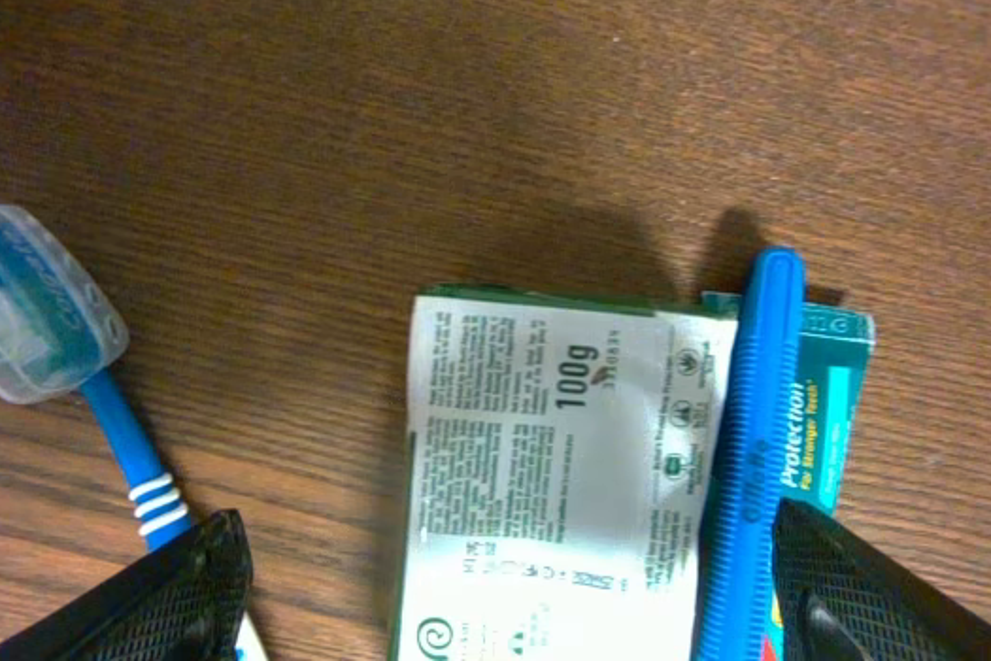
(1) fingers -> the blue toothbrush at (750, 440): lateral, vertical, depth, in m? Roughly is fine.
Solution: 0.05 meters to the right; 0.00 meters up; 0.02 meters forward.
